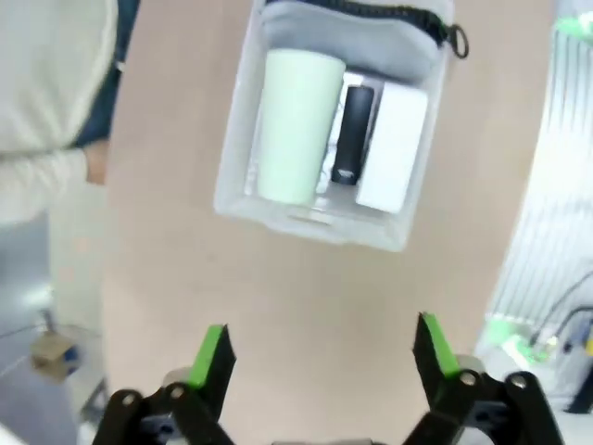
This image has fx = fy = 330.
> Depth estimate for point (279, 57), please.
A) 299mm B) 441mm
A
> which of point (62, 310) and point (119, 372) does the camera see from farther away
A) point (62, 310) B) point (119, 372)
A
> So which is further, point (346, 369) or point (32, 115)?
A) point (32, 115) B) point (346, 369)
B
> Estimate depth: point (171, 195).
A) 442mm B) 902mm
A
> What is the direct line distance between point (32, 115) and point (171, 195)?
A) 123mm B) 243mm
B
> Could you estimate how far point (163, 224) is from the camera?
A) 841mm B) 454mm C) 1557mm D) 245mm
B
